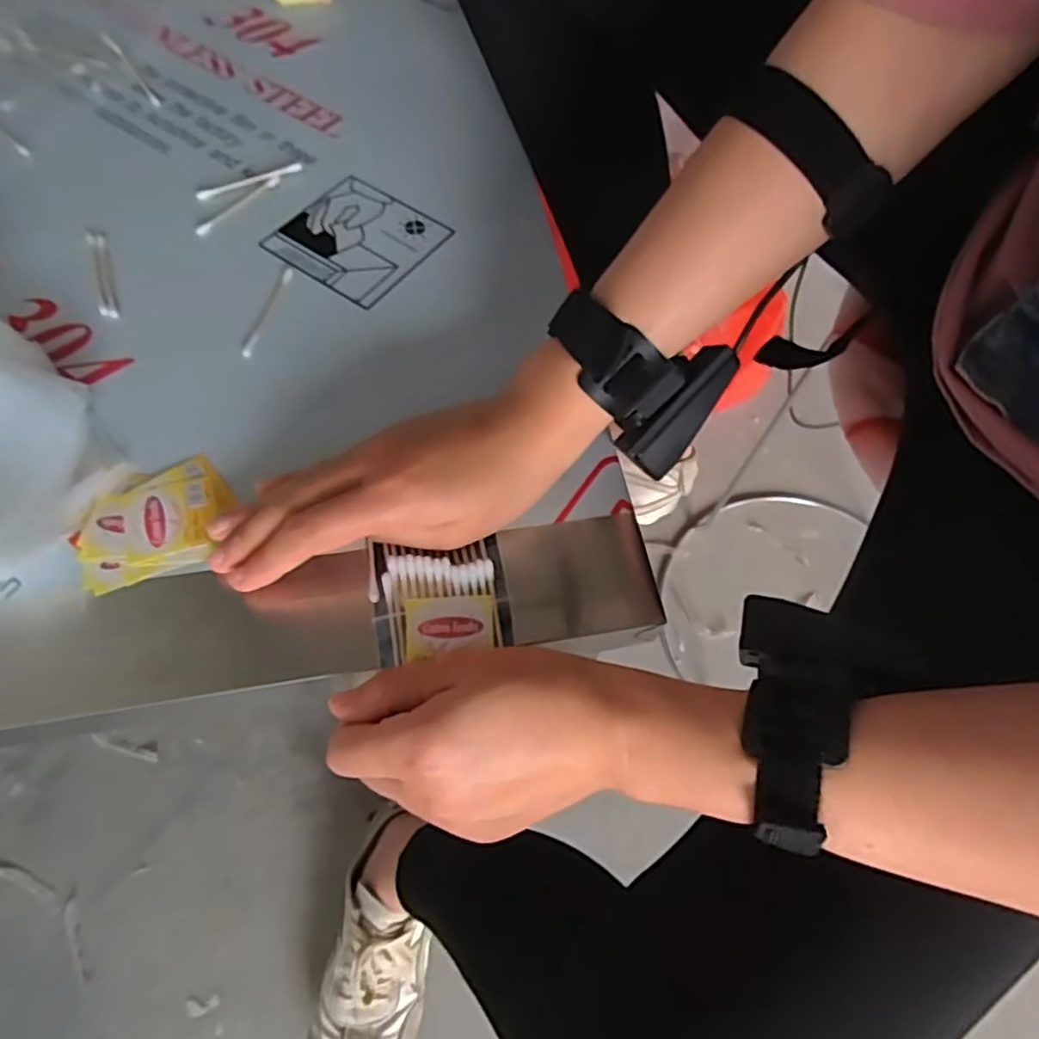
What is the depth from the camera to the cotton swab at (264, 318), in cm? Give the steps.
Opposite edges: (290, 267), (242, 357)
Actual size across the line of sight ~ 6.0 cm
Size in pixels = sqrt((290 - 242)**2 + (357 - 267)**2) = 102 px
Focal length ~ 660 px
Distance from the camera = focal length * actual size / size in pixels = 660 * 6.0 / 102 = 38.8 cm
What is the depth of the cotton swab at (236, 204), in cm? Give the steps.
Opposite edges: (195, 232), (277, 176)
Actual size across the line of sight ~ 6.5 cm
Size in pixels = sqrt((277 - 195)**2 + (232 - 176)**2) = 99 px
Distance from the camera = focal length * actual size / size in pixels = 660 * 6.5 / 99 = 43.3 cm
